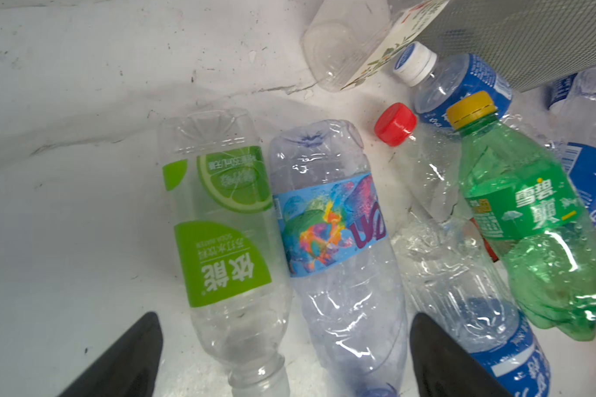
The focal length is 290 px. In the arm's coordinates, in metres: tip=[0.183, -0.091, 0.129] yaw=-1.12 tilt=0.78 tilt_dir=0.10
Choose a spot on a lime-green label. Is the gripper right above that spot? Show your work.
Lime-green label: pixel (222, 262)
Where the gripper would land: (245, 300)
Offset right in the image ≈ -0.013 m
Offset up in the image ≈ 0.019 m
Image right, in the arm's axes = (cos(yaw), sin(yaw)) = (cos(-1.12), sin(-1.12)) = (0.436, -0.900)
Image up, in the arm's axes = (-sin(yaw), cos(yaw)) = (0.900, 0.436)
Move = offset right * image right + offset up * image up = -0.013 * (0.436, -0.900) + 0.019 * (0.900, 0.436) = (0.011, 0.020) m
New position = tip + move = (0.183, -0.091) + (0.011, 0.020) = (0.194, -0.071) m
Length of the move = sqrt(0.011^2 + 0.020^2) = 0.023 m
Lined up (within 0.02 m)? 0.023 >= 0.02, so no
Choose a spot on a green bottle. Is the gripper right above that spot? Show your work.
Green bottle: pixel (567, 281)
Where the gripper would land: (245, 300)
Offset right in the image ≈ 0.198 m
Offset up in the image ≈ 0.004 m
Image right, in the arm's axes = (cos(yaw), sin(yaw)) = (cos(-1.12), sin(-1.12)) = (0.436, -0.900)
Image up, in the arm's axes = (-sin(yaw), cos(yaw)) = (0.900, 0.436)
Move = offset right * image right + offset up * image up = 0.198 * (0.436, -0.900) + 0.004 * (0.900, 0.436) = (0.090, -0.176) m
New position = tip + move = (0.183, -0.091) + (0.090, -0.176) = (0.273, -0.267) m
Length of the move = sqrt(0.090^2 + (-0.176)^2) = 0.198 m
Lined up (within 0.02 m)? 0.198 >= 0.02, so no
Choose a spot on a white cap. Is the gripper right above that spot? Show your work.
White cap: pixel (416, 60)
Where the gripper would land: (245, 300)
Offset right in the image ≈ 0.140 m
Offset up in the image ≈ 0.165 m
Image right, in the arm's axes = (cos(yaw), sin(yaw)) = (cos(-1.12), sin(-1.12)) = (0.436, -0.900)
Image up, in the arm's axes = (-sin(yaw), cos(yaw)) = (0.900, 0.436)
Move = offset right * image right + offset up * image up = 0.140 * (0.436, -0.900) + 0.165 * (0.900, 0.436) = (0.210, -0.054) m
New position = tip + move = (0.183, -0.091) + (0.210, -0.054) = (0.393, -0.145) m
Length of the move = sqrt(0.210^2 + (-0.054)^2) = 0.217 m
Lined up (within 0.02 m)? 0.217 >= 0.02, so no
